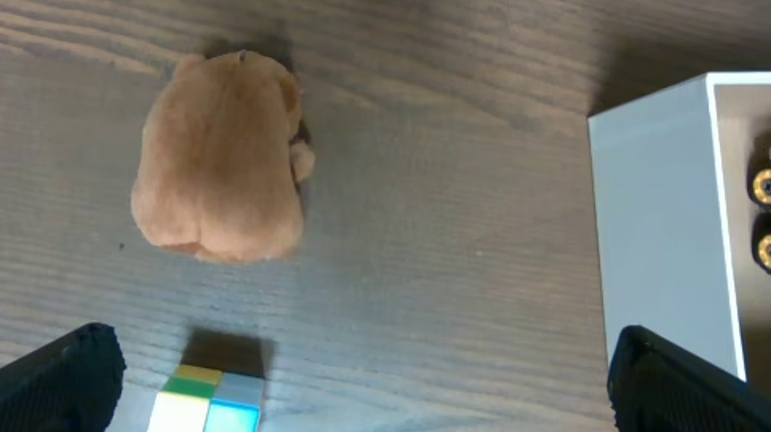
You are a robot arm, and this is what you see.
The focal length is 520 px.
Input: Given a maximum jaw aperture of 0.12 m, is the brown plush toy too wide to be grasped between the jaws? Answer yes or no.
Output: no
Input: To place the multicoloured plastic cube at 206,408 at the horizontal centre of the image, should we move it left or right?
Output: right
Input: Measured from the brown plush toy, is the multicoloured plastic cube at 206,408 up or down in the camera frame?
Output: down
